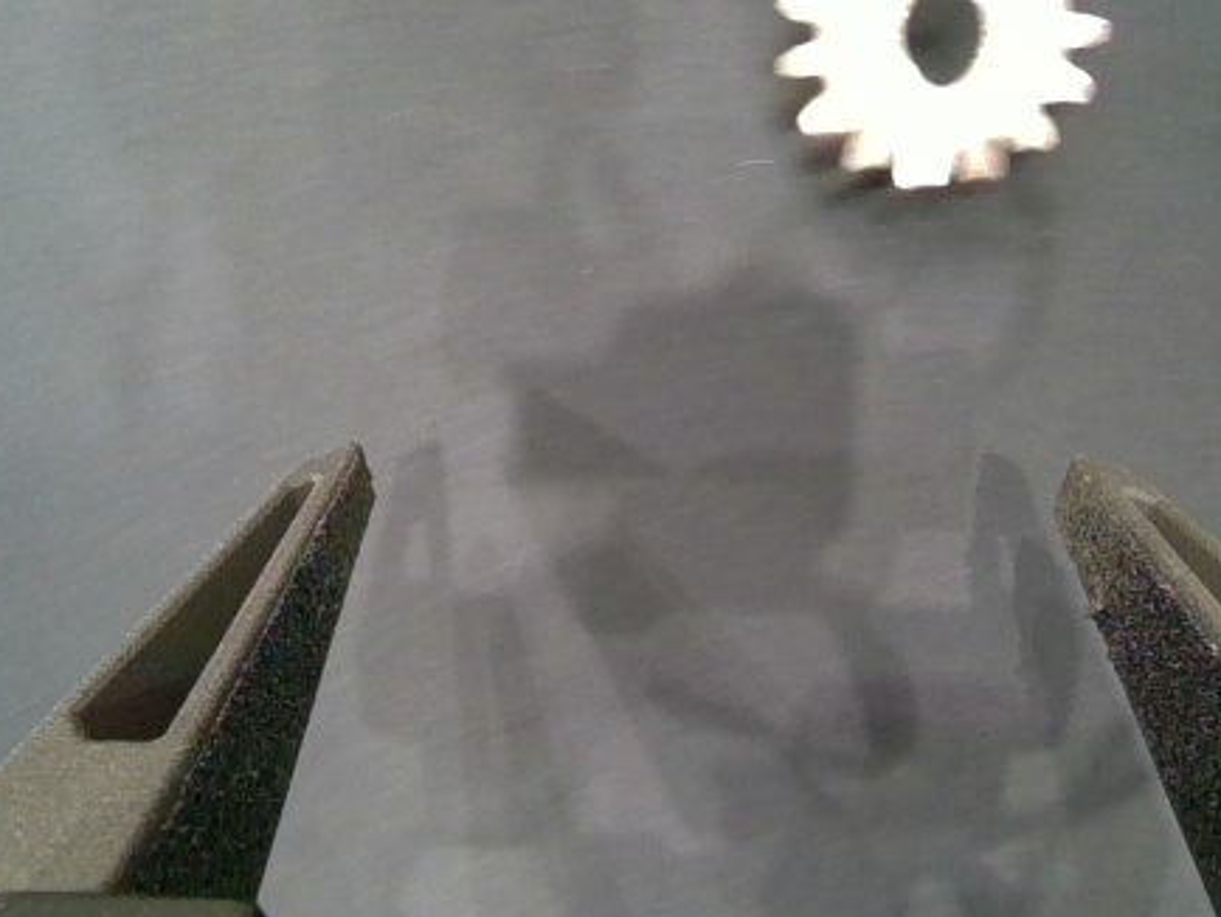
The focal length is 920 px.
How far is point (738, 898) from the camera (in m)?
0.17
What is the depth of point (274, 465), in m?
0.16
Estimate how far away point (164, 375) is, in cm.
15.4
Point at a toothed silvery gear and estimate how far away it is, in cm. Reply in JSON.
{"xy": [929, 130], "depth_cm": 14.4}
